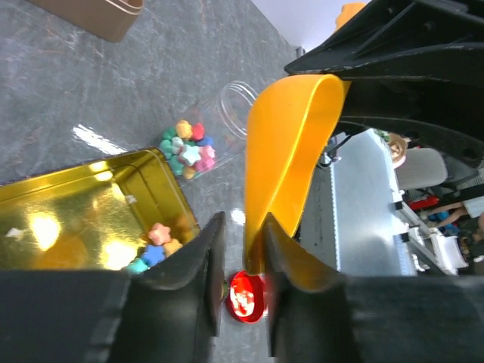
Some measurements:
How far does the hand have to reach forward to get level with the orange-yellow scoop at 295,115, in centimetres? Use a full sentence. The forward offset of the orange-yellow scoop at 295,115 from the gripper's fingertips along the gripper's axis is 3.3 cm.
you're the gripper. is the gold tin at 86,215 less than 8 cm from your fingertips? No
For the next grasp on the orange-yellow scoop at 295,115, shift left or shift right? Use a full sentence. To line up with the orange-yellow scoop at 295,115, the gripper must shift right.
